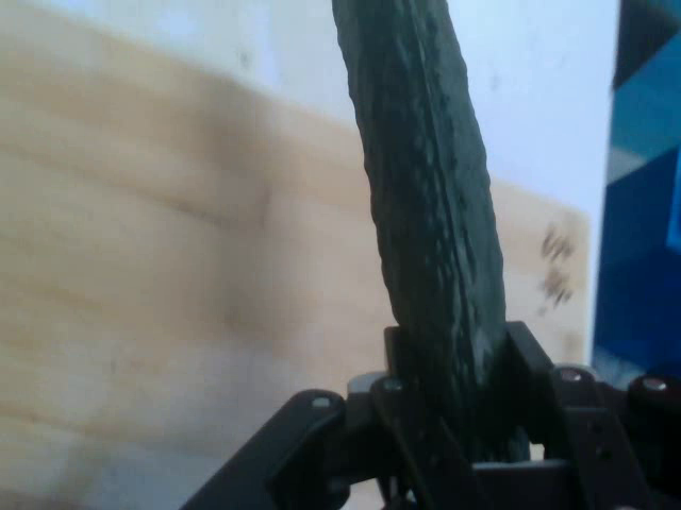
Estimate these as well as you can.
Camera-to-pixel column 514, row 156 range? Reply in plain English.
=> 35.7 cm, roughly.
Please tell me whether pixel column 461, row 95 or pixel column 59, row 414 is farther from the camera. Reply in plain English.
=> Pixel column 59, row 414, I'd say.
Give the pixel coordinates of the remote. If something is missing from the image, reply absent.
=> absent
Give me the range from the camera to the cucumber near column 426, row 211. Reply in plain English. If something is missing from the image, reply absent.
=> 15.1 cm, roughly.
